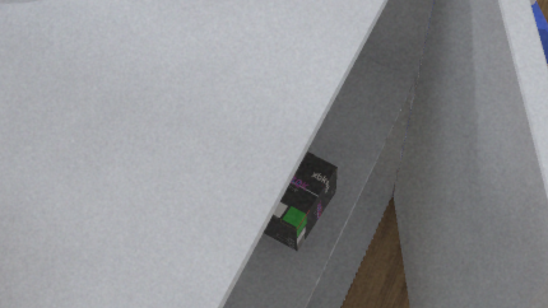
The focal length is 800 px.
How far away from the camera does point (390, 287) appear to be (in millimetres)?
666

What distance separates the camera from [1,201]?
29.8 centimetres

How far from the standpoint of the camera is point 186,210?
0.294 meters

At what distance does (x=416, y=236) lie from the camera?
1.958 feet

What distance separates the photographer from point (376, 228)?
687 mm

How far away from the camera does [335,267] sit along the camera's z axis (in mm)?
670

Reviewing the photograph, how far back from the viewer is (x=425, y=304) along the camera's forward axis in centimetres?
58.0

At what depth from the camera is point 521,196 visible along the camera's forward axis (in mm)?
323
